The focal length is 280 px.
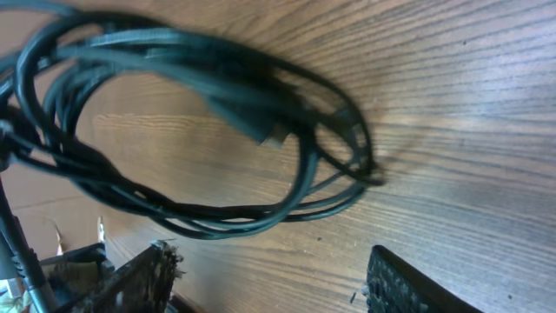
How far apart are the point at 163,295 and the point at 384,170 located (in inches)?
8.84

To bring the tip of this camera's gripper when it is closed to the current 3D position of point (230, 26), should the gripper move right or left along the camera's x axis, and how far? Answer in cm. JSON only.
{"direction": "left", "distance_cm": 6.0}

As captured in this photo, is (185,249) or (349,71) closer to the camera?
(349,71)

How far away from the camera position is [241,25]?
0.364 m

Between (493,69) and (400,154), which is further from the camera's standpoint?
(400,154)

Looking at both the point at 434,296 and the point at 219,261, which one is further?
the point at 219,261

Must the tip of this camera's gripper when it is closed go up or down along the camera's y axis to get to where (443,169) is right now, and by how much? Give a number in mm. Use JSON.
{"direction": "up", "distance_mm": 23}

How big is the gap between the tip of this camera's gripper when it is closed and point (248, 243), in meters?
0.326

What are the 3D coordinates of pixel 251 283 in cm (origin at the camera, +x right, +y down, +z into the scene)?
(-3.5, 18.7, 40.9)

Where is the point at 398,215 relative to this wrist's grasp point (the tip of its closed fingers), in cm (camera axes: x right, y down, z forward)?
(11.3, 2.1, 16.4)

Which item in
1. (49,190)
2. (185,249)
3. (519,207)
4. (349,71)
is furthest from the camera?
(49,190)

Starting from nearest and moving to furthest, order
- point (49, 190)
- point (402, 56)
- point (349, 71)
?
point (402, 56) < point (349, 71) < point (49, 190)

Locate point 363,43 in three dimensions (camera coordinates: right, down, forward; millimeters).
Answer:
(82, -104, 263)

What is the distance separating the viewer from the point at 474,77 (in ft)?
0.690

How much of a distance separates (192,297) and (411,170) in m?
0.468

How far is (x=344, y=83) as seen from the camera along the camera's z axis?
279 mm

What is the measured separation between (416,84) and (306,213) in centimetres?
17.8

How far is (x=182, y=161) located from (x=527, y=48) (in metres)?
0.461

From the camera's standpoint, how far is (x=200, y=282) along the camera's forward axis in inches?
19.84

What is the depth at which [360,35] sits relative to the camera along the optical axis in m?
0.263

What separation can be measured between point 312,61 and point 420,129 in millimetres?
130

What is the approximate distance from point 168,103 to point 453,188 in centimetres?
45.2

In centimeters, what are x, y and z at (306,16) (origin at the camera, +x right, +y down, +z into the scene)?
(3.3, -14.7, 29.9)

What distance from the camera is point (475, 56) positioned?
20.8 centimetres

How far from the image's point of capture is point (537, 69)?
188mm

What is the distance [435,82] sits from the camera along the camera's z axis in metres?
0.228

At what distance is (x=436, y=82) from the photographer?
22.7 cm
